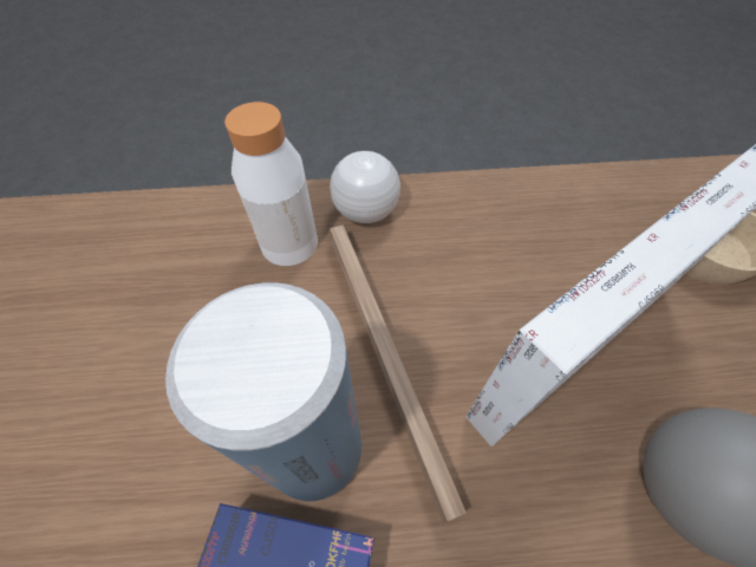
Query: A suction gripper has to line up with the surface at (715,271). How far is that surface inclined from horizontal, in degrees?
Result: 84°.
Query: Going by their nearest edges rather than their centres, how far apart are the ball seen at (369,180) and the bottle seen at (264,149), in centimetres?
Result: 1.8 centimetres.
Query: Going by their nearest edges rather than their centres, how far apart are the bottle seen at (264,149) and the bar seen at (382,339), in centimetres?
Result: 1.1 centimetres.
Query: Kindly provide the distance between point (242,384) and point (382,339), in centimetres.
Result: 14.1 centimetres.
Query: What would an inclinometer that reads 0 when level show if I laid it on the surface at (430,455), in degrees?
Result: 0°.
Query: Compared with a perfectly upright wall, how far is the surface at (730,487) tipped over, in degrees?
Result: 53°.
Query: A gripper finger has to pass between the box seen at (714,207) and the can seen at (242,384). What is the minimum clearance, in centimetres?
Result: 6.2 centimetres.
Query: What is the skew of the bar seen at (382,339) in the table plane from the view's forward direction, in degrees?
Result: 20°.
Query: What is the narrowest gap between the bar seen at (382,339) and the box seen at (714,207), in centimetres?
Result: 2.5 centimetres.
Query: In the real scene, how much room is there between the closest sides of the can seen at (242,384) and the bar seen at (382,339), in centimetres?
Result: 2.6 centimetres.
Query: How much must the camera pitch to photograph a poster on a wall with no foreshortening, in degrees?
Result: 57°.
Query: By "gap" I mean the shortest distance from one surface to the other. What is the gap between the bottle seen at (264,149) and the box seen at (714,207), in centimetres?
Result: 15.6 centimetres.
